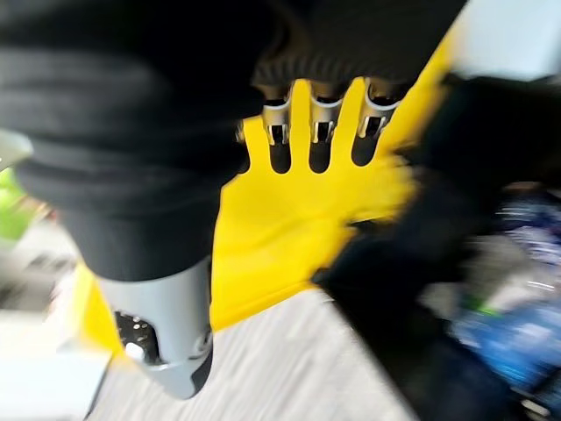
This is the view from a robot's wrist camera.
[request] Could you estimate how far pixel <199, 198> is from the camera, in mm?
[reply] About 61 mm.
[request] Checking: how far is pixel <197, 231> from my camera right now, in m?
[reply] About 0.066 m.
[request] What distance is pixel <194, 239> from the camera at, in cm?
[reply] About 6.6 cm.
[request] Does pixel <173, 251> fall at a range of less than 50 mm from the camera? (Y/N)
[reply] N.
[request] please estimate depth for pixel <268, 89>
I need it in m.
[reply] About 0.091 m.
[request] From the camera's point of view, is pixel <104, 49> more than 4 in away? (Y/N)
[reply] N.
